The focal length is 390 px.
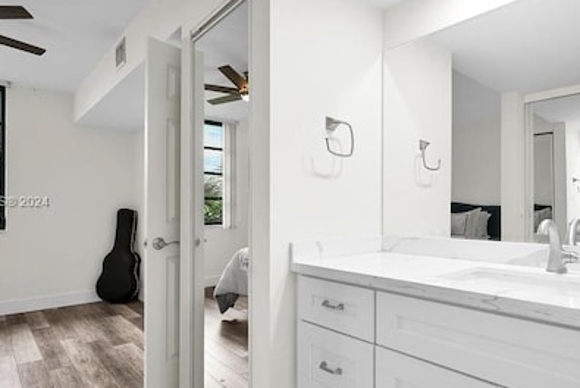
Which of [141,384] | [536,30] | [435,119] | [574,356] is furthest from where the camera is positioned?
[141,384]

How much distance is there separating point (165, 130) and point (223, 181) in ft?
1.38

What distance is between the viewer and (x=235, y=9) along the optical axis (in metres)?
1.79

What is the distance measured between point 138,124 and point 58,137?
0.90m

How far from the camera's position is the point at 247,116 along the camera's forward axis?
5.92ft

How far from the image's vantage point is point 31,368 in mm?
2932

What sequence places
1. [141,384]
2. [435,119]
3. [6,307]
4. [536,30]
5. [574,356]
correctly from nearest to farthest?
[574,356] < [536,30] < [435,119] < [141,384] < [6,307]

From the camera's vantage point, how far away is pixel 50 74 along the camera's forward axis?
4.23m

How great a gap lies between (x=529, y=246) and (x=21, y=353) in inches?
145

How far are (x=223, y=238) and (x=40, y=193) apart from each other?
11.1ft

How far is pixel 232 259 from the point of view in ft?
7.75

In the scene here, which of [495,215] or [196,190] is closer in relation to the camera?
[495,215]

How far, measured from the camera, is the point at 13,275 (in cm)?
450

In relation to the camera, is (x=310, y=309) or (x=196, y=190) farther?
(x=196, y=190)

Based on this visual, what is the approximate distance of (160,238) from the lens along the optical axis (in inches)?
84.4

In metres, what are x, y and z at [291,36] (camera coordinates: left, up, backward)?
(-0.02, 0.62, -1.56)

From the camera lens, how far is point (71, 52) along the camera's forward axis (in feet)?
11.9

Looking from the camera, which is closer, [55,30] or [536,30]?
[536,30]

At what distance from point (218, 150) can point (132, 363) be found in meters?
1.81

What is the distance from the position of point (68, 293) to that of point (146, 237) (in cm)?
331

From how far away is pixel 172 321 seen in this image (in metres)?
2.18

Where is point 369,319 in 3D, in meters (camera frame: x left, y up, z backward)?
(-0.27, -0.41, -1.25)

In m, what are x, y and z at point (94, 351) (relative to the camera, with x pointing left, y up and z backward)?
(1.51, -1.24, -3.18)
